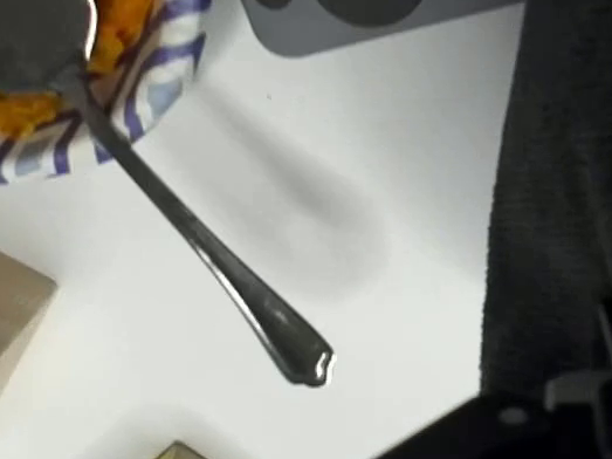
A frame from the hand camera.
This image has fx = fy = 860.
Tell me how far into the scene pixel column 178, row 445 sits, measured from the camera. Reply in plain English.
The z-distance from the camera to pixel column 178, row 445 is 377 mm.
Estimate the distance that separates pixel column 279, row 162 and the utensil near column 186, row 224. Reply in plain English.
The distance from pixel column 279, row 162 to the utensil near column 186, row 224 is 51 mm.
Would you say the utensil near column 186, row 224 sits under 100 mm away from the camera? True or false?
false
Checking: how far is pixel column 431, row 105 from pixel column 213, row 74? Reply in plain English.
The vector from pixel column 431, row 105 to pixel column 213, row 74 has a length of 72 mm.
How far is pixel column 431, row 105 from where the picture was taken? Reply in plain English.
The camera sees pixel column 431, row 105 at a depth of 289 mm.
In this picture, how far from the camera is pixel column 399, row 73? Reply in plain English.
In camera coordinates, pixel column 399, row 73 has a depth of 285 mm.
